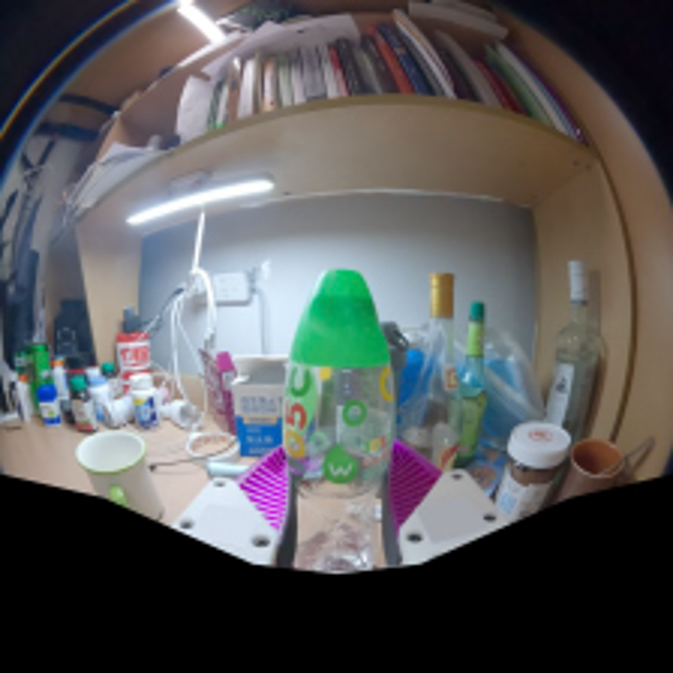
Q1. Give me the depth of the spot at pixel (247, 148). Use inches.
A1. 10.2 inches or so.

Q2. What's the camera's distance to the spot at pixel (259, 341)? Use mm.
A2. Roughly 626 millimetres from the viewpoint.

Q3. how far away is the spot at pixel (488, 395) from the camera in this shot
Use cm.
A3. It's about 31.8 centimetres away.

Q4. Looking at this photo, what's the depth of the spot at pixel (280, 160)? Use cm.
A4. The depth is 30.4 centimetres.

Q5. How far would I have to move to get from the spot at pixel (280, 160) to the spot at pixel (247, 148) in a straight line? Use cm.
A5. Looks like 5.7 centimetres.

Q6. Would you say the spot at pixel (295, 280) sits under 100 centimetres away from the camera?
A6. Yes

